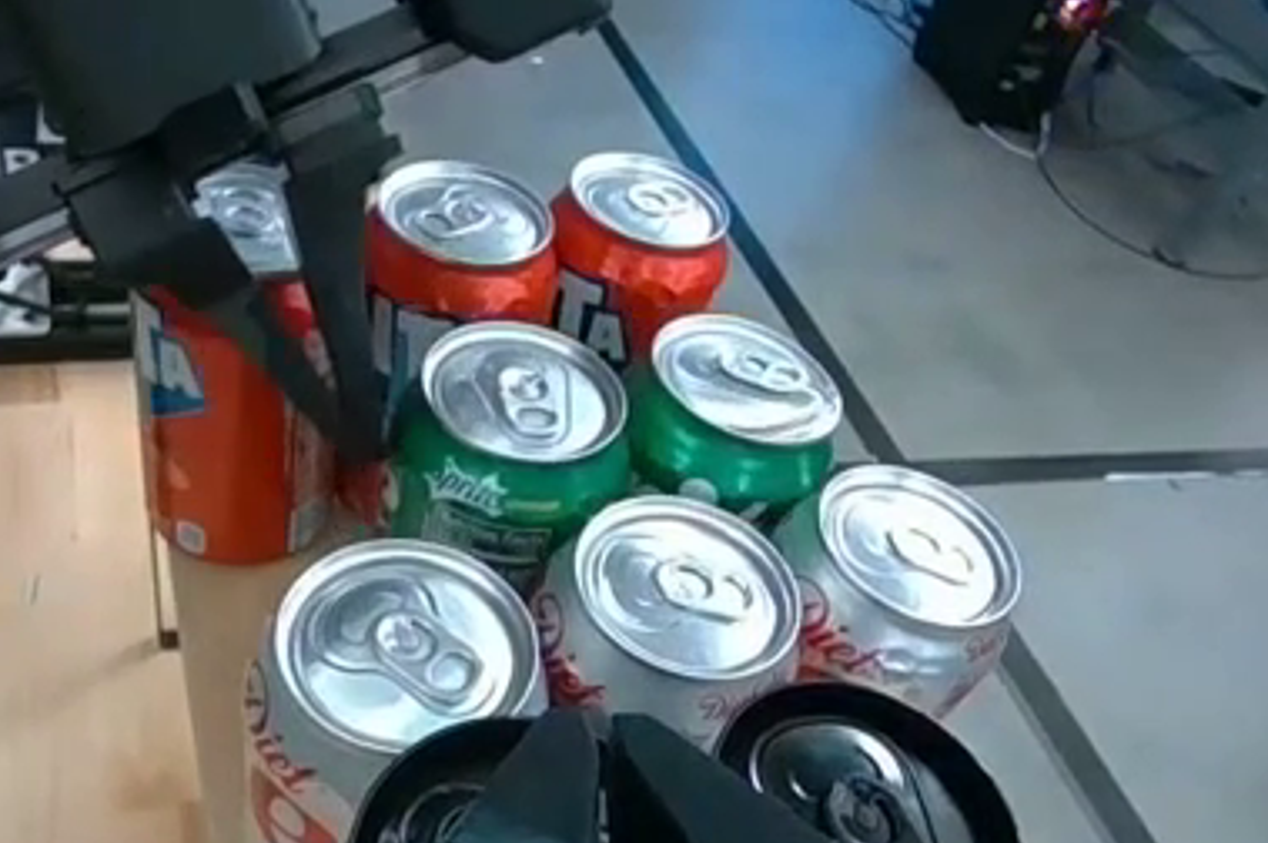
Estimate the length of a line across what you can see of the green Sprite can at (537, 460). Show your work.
Physical size ≈ 5.9 cm
Opposite edges: (410, 405), (622, 497)
Size in pixels = √((622 - 410)² + (497 - 405)²) = 231 px
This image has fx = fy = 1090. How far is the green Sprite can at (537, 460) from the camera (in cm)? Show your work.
Depth = focal length · physical size / size in pixels = 1090 · 5.9 / 231 = 27.8 cm
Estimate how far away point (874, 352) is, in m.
2.278
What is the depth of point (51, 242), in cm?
24.9
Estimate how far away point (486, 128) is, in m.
2.529
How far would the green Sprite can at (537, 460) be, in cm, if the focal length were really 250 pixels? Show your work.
Depth = focal length · physical size / size in pixels = 250 · 5.9 / 231 = 6.4 cm
